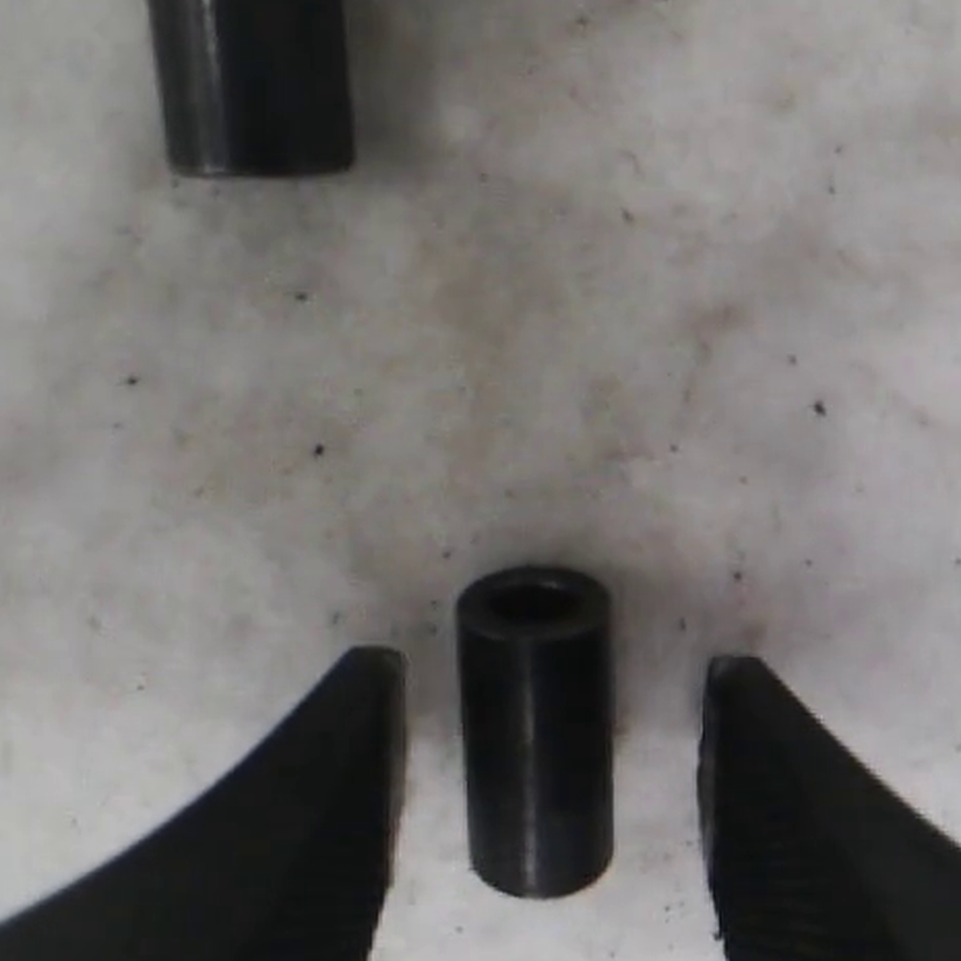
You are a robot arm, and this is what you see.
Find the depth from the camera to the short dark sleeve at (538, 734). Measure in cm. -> 11 cm.
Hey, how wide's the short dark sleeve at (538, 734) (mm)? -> I'd say 17 mm.
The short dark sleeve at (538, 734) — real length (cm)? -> Roughly 4 cm at its longest.
